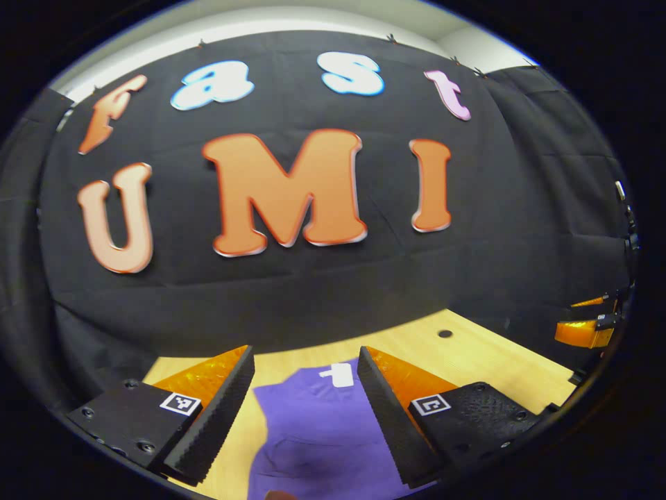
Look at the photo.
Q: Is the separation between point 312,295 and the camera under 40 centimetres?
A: Nope.
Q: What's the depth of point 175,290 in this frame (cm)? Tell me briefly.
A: From the lens, point 175,290 is about 47.5 centimetres away.
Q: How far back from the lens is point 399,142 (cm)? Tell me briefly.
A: The camera is separated from point 399,142 by 52.1 centimetres.
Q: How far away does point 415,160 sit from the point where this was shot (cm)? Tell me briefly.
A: In this image, the depth of point 415,160 is roughly 54.5 centimetres.
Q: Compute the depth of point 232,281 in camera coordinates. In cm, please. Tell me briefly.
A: From the lens, point 232,281 is about 52.1 centimetres away.
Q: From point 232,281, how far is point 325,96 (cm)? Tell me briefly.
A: In the real scene, point 232,281 and point 325,96 are separated by 60.1 centimetres, point to point.
